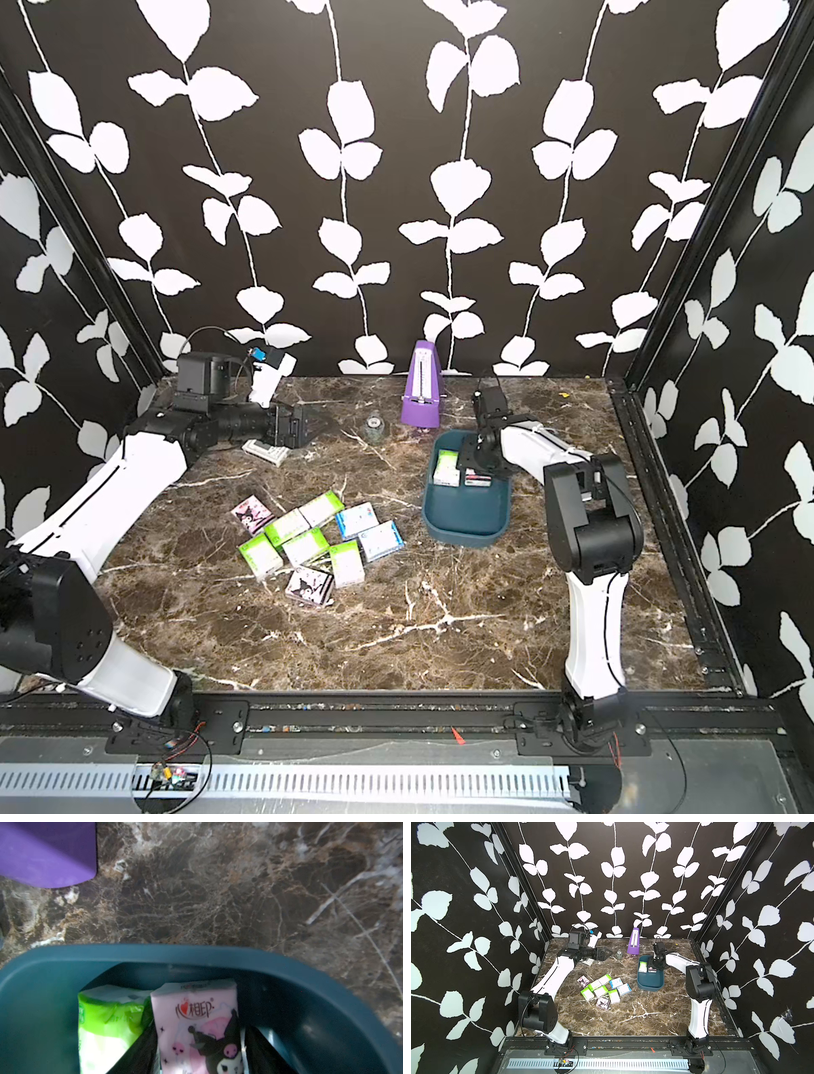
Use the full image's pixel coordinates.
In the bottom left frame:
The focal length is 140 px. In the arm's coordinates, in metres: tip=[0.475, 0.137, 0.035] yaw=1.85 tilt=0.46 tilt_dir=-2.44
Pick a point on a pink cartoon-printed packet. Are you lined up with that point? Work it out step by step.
Pink cartoon-printed packet: pixel (196, 1029)
Where the gripper would land: (200, 1031)
Offset right in the picture ~ 0.002 m
Offset up in the picture ~ 0.015 m
Picture right, in the arm's axes = (cos(yaw), sin(yaw)) = (cos(1.85), sin(1.85)) = (-0.276, 0.961)
Picture up, in the arm's axes = (-sin(yaw), cos(yaw)) = (-0.961, -0.276)
Move = offset right * picture right + offset up * picture up = 0.002 * (-0.276, 0.961) + 0.015 * (-0.961, -0.276) = (-0.015, -0.002) m
New position = tip + move = (0.475, 0.137) + (-0.015, -0.002) = (0.460, 0.135) m
Length of the move = sqrt((-0.015)**2 + (-0.002)**2) = 0.015 m
Lined up (within 0.02 m)? 0.015 < 0.02, so yes
